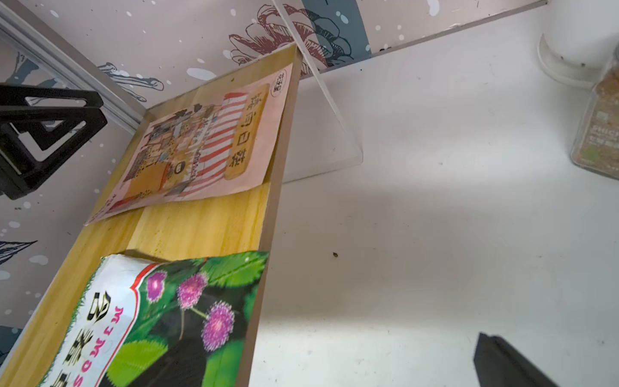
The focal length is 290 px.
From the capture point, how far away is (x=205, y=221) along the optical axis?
0.614 feet

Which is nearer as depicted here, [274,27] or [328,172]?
[328,172]

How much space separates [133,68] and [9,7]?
0.200 metres

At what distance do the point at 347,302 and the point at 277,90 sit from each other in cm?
19.7

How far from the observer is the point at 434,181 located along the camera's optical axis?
11.98 inches

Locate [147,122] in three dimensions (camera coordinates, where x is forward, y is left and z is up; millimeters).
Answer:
(324, 170, 71)

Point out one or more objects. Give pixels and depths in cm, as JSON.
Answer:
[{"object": "Mimosa seed bag", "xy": [138, 333], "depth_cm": 16.5}, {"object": "shelf", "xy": [192, 226], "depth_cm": 19.3}]

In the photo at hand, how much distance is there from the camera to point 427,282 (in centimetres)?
26.0

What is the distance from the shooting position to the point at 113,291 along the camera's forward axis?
0.625 ft

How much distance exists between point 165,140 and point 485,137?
12.75 inches

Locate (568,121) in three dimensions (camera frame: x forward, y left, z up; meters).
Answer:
(0.261, -0.259, 0.067)

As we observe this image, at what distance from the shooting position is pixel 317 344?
0.937 feet

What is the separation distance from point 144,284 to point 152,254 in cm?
2.5

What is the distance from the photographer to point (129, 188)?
0.865ft

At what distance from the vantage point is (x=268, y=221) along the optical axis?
166 millimetres

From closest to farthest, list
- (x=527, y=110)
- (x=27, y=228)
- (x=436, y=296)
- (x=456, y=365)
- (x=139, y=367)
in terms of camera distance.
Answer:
(x=139, y=367), (x=456, y=365), (x=436, y=296), (x=527, y=110), (x=27, y=228)

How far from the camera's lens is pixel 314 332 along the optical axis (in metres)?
0.292

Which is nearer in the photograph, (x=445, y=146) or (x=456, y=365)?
(x=456, y=365)
